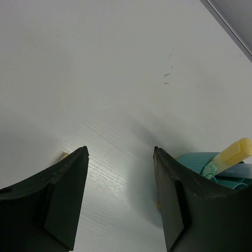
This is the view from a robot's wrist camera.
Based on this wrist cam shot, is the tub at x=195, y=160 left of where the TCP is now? No.
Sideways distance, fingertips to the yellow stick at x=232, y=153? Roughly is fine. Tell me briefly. About 5 inches right.
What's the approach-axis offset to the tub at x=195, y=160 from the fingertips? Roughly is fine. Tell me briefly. The tub at x=195, y=160 is 3 inches ahead.
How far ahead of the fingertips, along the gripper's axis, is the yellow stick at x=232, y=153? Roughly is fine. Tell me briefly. 2 inches in the pointing direction.
